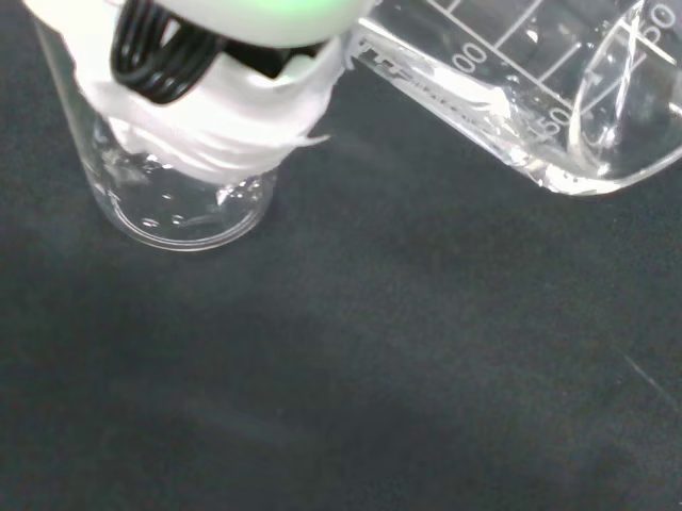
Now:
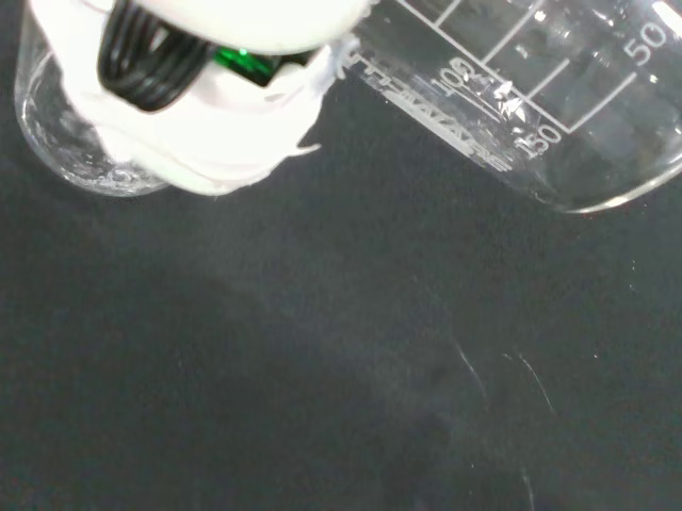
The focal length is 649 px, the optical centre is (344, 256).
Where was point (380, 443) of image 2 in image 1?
[545, 484]
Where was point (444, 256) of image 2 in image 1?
[583, 255]
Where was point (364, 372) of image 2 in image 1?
[505, 399]
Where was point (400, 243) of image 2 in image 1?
[521, 249]
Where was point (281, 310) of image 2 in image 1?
[389, 340]
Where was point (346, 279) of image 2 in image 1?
[462, 297]
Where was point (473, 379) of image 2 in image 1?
[658, 395]
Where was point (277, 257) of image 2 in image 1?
[375, 284]
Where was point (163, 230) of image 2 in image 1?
[248, 275]
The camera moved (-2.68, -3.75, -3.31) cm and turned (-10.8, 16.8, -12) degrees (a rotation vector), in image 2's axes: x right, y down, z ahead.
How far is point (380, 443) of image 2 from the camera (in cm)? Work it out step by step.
Match in image 1: (545, 484)
Lens distortion: small
Corrected for the turn = (545, 484) rotated by (10.8, -16.8, 12) degrees = (310, 363)
Parallax in y = 363 - 443 = -80 px
Pixels from centre = 363 - 256 = 107 px
Depth = (focal length × move down - pixels from centre × move ahead) / parallax = (649 × (-3.75) - 107 × (-3.31)) / (-80) = (-2433.75 - (-354.17)) / (-80) = -2079.58 / (-80) = 26.0 cm
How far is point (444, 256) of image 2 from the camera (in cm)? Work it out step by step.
Match in image 1: (583, 255)
Lens distortion: small
Corrected for the turn = (583, 255) rotated by (10.8, -16.8, 12) degrees = (393, 163)
Parallax in y = 163 - 256 = -93 px
Pixels from centre = 163 - 256 = -93 px
Depth = (focal length × move down - pixels from centre × move ahead) / parallax = (649 × (-3.75) - (-93) × (-3.31)) / (-93) = (-2433.75 - 307.83) / (-93) = -2741.58 / (-93) = 29.5 cm
